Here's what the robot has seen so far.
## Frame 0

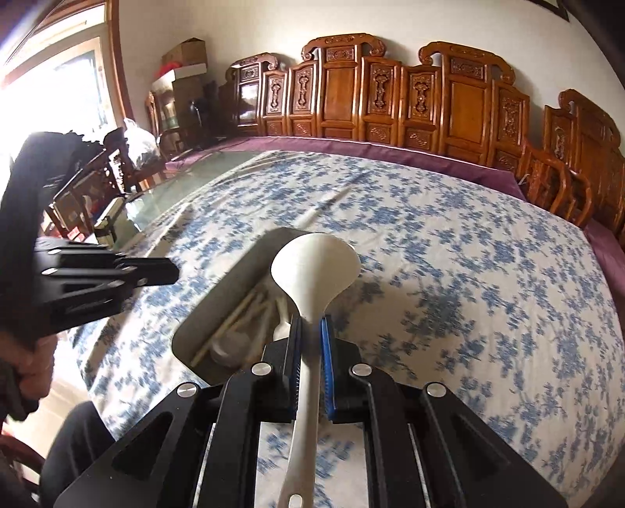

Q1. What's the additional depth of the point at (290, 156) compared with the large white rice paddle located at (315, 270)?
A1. 56.3 centimeters

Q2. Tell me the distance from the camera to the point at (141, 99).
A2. 127.4 centimeters

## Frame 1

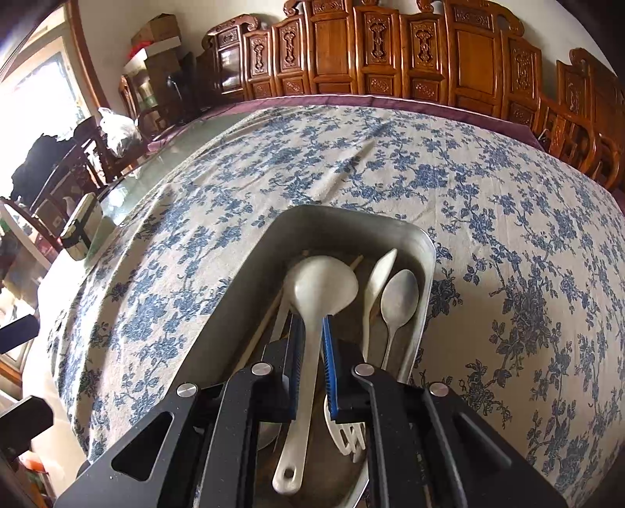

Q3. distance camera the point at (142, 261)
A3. 27.2 centimeters

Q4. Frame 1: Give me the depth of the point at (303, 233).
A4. 20.3 centimeters

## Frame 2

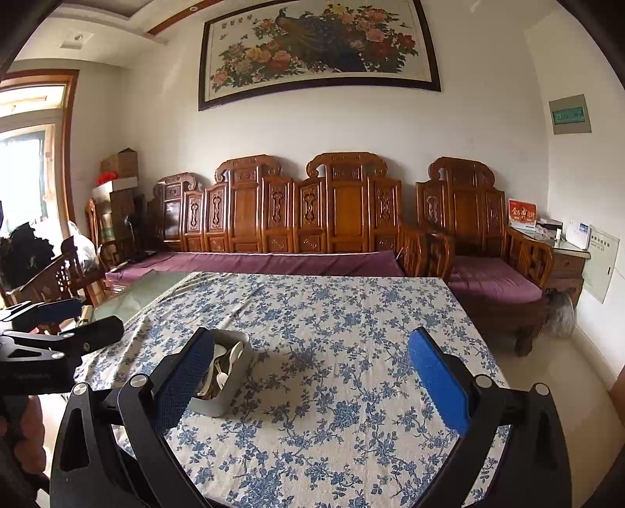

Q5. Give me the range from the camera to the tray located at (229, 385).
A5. 38.8 centimeters

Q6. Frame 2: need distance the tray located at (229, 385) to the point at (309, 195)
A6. 134.3 centimeters

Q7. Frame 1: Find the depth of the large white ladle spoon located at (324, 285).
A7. 16.2 centimeters

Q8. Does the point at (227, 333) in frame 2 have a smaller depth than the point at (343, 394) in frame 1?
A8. no

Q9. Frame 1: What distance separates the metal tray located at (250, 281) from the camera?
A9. 17.0 centimeters

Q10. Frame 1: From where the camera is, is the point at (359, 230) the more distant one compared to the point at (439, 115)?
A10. no

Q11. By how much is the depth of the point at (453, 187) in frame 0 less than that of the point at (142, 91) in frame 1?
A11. 57.3 centimeters

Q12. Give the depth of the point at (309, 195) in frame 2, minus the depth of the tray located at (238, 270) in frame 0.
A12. 126.5 centimeters

